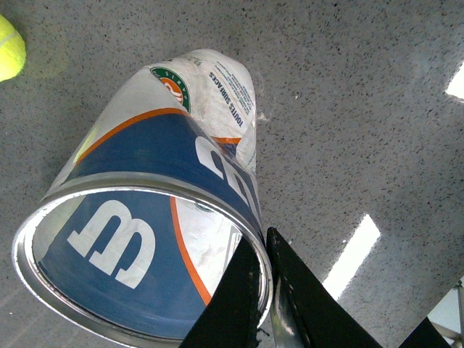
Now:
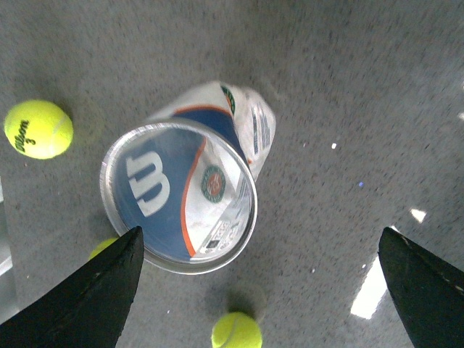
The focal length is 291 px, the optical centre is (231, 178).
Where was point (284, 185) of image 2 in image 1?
[268, 143]
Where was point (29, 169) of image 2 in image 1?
out of view
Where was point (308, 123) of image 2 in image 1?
[304, 71]
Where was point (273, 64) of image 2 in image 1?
out of view
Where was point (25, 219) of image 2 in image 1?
out of view
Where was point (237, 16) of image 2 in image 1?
out of view
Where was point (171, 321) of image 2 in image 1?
hidden
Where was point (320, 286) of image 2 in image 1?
hidden
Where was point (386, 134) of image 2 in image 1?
[388, 93]
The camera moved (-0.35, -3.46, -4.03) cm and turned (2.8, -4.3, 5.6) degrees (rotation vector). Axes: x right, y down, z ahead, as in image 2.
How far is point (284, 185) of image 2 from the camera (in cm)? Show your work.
In image 1: (268, 143)
Lens distortion: small
Corrected for the turn = (268, 143) rotated by (-2.8, 4.3, -5.6) degrees = (287, 152)
Shift in y = 152 - 185 = -33 px
Pixels from centre = 152 - 178 = -26 px
Depth = (focal length * move down - pixels from centre * move ahead) / shift = (291 * (-3.46) - (-26) * (-4.03)) / (-33) = (-1006.86 - 104.78) / (-33) = -1111.64 / (-33) = 33.7 cm
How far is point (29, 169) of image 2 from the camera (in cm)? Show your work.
In image 1: out of view, so can't triangulate
Estimated depth ~ 41.6 cm
